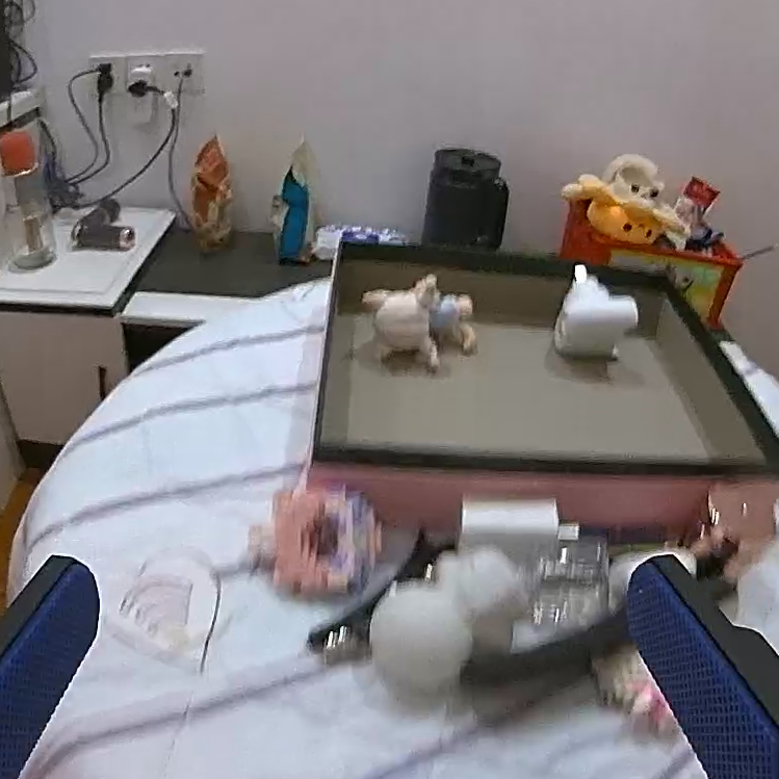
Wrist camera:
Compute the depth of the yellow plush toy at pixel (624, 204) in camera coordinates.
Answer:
About 101.8 cm.
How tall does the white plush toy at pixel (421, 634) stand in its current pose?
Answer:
It's 4.3 cm tall.
